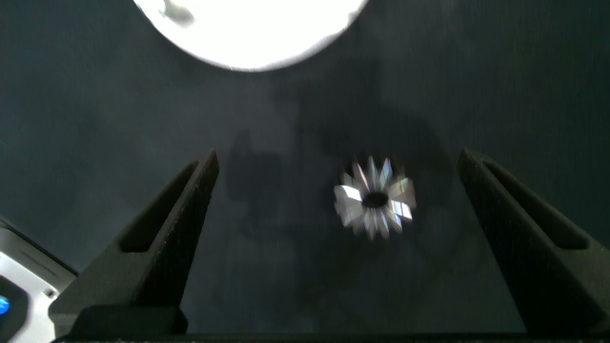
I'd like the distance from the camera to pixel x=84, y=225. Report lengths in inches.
8.5in
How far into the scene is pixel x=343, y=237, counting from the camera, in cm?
19.9cm
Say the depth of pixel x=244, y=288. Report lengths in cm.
21.9cm
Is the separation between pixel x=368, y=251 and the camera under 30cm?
yes
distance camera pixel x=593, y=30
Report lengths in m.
0.150m
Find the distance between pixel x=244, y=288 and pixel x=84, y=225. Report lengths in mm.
120mm
